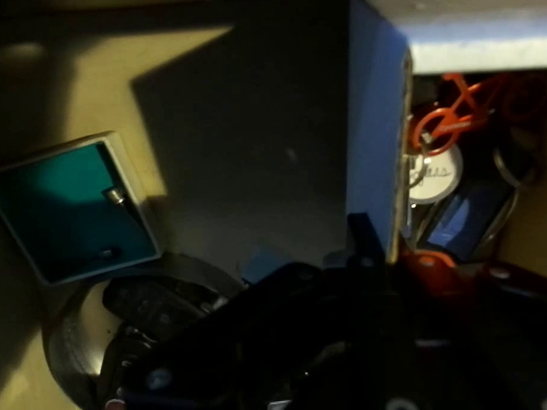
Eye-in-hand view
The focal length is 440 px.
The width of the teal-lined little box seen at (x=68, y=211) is 70 mm.
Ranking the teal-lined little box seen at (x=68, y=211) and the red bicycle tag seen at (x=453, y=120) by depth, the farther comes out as the teal-lined little box.
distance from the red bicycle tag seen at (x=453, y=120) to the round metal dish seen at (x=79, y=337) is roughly 249 mm
